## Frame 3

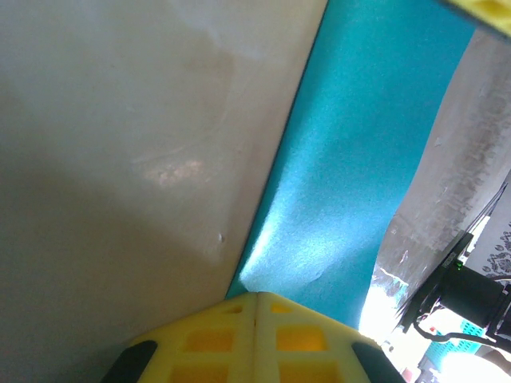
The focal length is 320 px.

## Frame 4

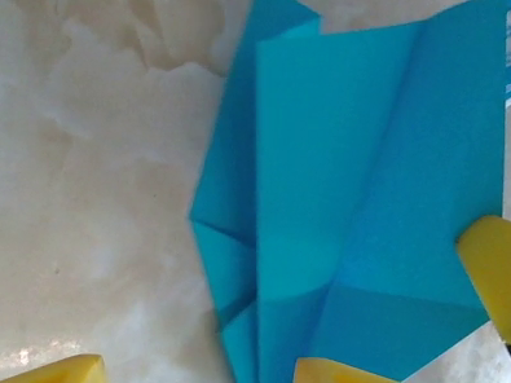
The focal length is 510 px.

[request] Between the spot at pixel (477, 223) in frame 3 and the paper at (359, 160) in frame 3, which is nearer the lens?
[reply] paper at (359, 160) in frame 3
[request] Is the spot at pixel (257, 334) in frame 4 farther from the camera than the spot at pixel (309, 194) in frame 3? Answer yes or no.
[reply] yes
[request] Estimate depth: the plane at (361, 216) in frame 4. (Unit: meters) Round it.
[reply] 0.19
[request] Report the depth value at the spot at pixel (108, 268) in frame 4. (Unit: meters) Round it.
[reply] 0.15
